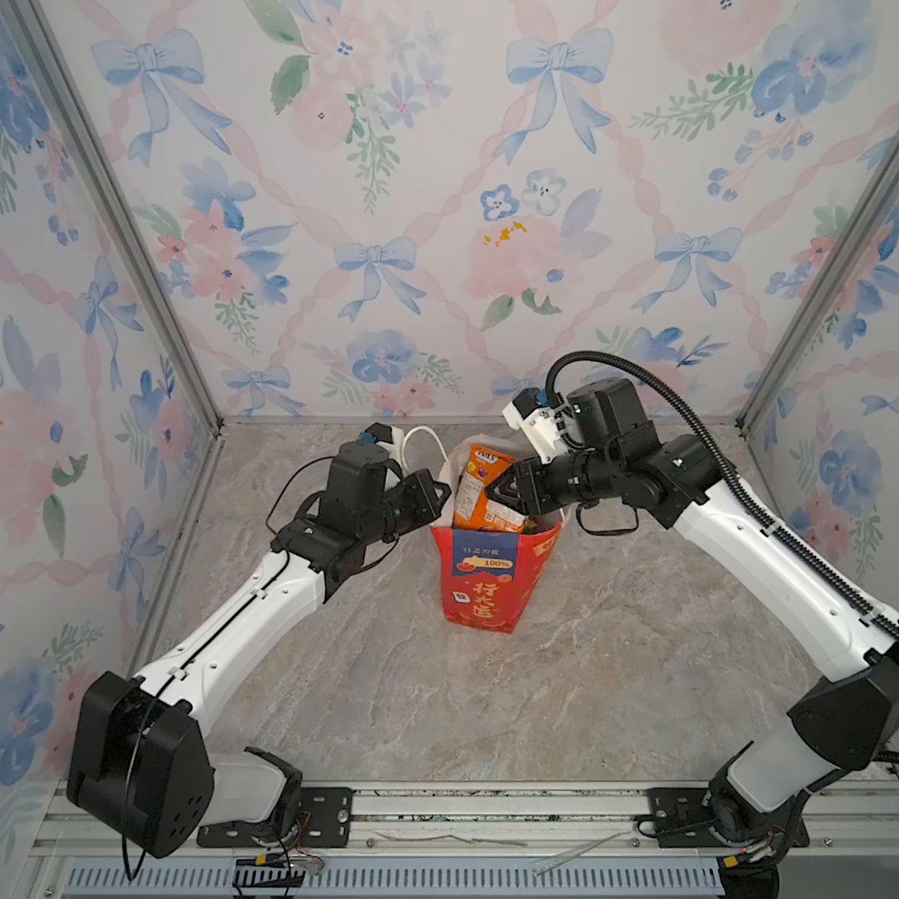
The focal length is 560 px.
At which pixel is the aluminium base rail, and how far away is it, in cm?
(412, 840), 74.1 cm
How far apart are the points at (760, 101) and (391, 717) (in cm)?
104.4
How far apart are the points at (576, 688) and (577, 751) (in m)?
0.09
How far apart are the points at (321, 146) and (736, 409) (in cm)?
99.6
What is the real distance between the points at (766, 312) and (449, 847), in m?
1.05
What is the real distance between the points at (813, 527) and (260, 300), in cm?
112.5
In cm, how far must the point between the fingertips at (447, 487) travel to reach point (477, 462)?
5.6
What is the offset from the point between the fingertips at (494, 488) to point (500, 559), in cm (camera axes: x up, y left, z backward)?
-9.6, -0.9, -2.3
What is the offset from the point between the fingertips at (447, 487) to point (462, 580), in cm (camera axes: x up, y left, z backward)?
-13.4, -2.2, -0.4
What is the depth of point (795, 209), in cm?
91.8
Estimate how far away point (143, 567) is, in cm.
99.9
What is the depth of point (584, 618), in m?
0.95
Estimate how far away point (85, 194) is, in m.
0.85
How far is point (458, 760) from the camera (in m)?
0.81
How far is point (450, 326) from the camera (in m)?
1.09
